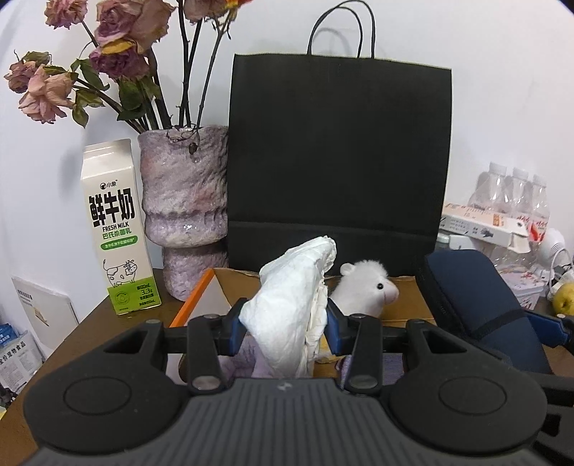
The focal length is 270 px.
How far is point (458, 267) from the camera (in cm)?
14.6
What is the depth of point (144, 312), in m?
0.337
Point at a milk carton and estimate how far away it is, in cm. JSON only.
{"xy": [108, 177], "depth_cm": 26.5}
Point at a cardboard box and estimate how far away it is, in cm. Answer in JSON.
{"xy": [491, 227], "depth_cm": 26.0}
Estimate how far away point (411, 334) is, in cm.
8.6
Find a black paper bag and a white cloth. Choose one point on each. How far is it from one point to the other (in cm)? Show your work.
Black paper bag: pixel (339, 146), depth ≈ 27.2 cm
White cloth: pixel (286, 316), depth ≈ 11.4 cm
Gap in the image plane ≈ 14.5 cm
Depth gap = 27.2 - 11.4 = 15.8 cm
Straight-line distance = √(gap in the image plane² + depth gap²) = √(14.5² + 15.8²) = 21.4 cm
